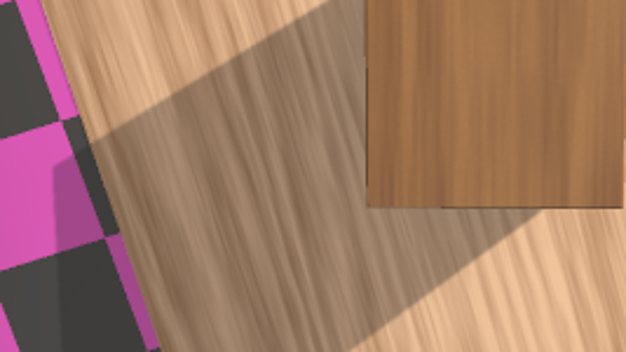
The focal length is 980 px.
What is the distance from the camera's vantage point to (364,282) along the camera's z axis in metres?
0.253

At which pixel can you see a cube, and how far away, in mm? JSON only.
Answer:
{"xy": [495, 76], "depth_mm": 190}

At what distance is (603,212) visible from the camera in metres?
0.241

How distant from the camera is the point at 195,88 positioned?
0.252 meters

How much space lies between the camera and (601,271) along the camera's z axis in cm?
24.3

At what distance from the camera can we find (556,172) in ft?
0.624
